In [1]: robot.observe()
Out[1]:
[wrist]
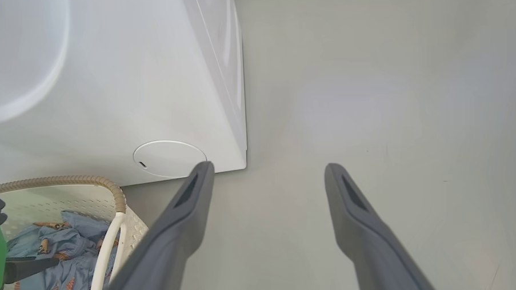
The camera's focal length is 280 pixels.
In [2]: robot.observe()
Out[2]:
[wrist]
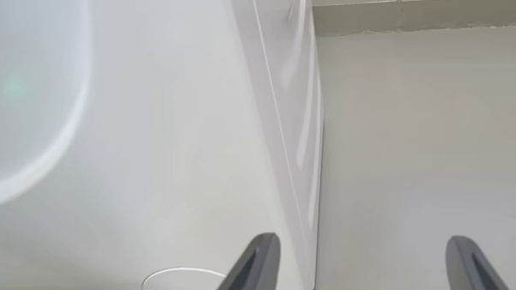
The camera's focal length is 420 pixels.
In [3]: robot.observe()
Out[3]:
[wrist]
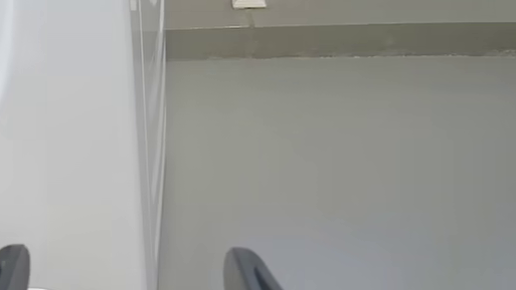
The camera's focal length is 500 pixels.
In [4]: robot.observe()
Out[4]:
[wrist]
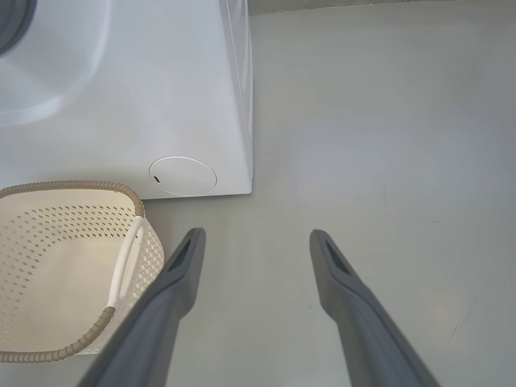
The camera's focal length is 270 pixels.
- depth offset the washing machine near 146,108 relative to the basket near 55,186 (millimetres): -58
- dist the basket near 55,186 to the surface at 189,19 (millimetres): 311
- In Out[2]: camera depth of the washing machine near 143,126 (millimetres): 298
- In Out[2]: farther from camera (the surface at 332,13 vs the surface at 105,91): surface at 332,13
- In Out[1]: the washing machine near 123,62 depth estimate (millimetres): 276
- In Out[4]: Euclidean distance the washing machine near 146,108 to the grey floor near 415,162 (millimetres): 473
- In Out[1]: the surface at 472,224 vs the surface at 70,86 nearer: surface at 70,86
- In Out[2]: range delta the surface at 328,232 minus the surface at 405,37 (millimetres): -345
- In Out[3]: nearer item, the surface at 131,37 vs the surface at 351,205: surface at 131,37
